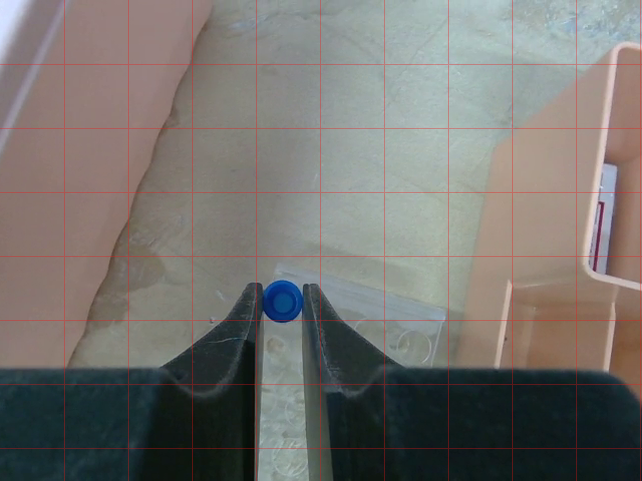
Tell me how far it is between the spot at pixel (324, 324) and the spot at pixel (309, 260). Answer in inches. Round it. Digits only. 5
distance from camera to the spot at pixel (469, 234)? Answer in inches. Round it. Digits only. 9
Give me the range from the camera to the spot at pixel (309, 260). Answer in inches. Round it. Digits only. 9
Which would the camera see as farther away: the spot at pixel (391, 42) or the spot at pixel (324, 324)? spot at pixel (391, 42)
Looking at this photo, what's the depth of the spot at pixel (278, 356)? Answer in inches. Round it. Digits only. 8
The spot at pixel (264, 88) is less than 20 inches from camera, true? Yes
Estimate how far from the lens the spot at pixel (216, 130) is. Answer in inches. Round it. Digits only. 9
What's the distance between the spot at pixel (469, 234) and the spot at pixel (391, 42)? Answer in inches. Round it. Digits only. 5
